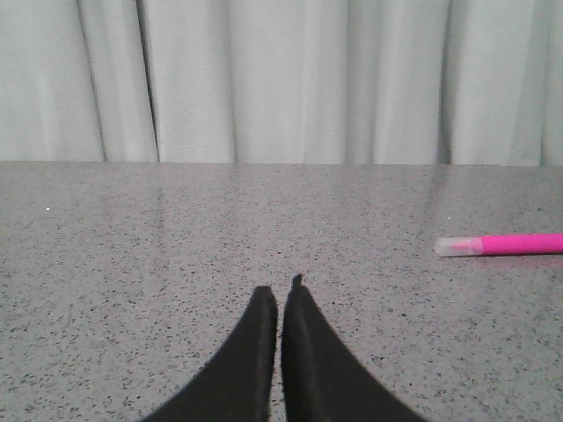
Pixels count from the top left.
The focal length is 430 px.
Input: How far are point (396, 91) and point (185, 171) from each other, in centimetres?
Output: 30 centimetres
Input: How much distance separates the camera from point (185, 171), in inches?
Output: 22 inches
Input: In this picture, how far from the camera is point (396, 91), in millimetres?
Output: 590 millimetres
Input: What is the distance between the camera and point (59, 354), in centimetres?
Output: 25 centimetres
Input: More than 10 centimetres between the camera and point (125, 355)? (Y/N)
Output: Y
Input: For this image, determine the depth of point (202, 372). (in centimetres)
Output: 7 centimetres
